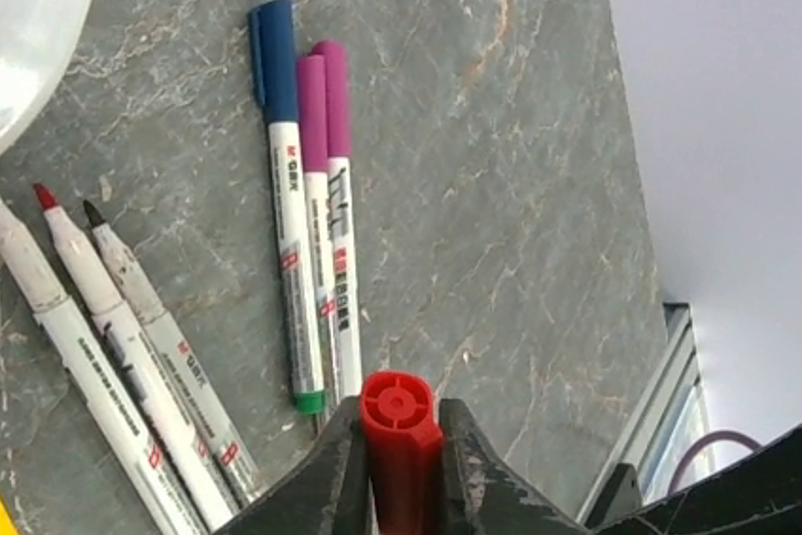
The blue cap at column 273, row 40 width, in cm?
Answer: 1.5 cm
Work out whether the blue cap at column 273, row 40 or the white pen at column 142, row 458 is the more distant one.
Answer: the blue cap
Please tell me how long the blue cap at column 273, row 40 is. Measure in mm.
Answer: 39 mm
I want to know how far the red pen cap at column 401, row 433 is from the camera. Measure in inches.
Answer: 4.4 in
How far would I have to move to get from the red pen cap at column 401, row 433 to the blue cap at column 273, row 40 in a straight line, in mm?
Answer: 175 mm
